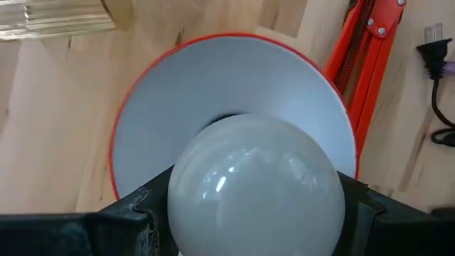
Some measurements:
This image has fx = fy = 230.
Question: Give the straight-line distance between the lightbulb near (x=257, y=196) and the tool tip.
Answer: 0.044 meters

